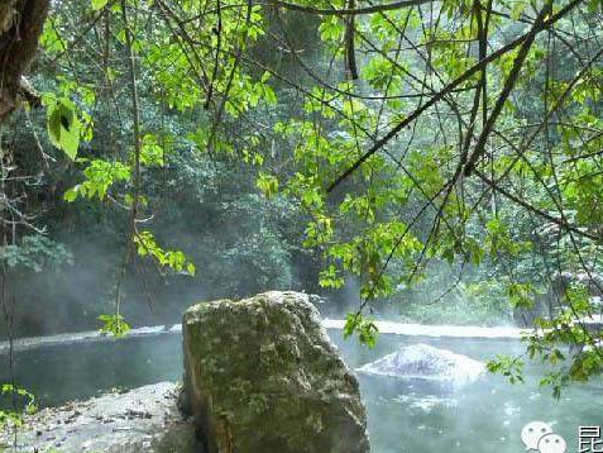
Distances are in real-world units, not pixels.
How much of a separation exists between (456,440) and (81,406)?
13.3 ft

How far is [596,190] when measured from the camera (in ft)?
9.47

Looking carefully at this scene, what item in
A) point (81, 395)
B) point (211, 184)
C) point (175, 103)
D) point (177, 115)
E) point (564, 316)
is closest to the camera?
point (564, 316)

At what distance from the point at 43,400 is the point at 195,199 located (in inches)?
259

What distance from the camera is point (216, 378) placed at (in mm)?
5069

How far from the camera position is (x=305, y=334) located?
5284mm

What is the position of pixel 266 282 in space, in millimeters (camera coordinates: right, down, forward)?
(-735, 1166, 15838)

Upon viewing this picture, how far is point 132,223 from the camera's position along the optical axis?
2.01 m

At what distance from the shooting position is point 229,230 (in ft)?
53.0

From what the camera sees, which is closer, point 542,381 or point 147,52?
point 542,381

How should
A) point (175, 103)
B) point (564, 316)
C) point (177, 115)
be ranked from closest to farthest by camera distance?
point (564, 316) < point (175, 103) < point (177, 115)

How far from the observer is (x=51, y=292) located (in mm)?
14788

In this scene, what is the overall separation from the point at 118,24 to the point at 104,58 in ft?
7.05

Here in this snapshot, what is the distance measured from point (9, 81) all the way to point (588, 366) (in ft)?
7.29

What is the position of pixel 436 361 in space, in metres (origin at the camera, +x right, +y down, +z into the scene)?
(1.89, 1.88, 10.69)

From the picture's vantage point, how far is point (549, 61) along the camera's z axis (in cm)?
236

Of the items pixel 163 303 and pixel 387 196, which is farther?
pixel 163 303

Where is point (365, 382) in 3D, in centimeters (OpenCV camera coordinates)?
(89, 215, 1055)

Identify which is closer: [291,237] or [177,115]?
[177,115]

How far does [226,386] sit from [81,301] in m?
10.8

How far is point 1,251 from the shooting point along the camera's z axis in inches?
66.5

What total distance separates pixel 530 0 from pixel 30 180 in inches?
518

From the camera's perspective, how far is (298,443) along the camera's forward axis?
191 inches
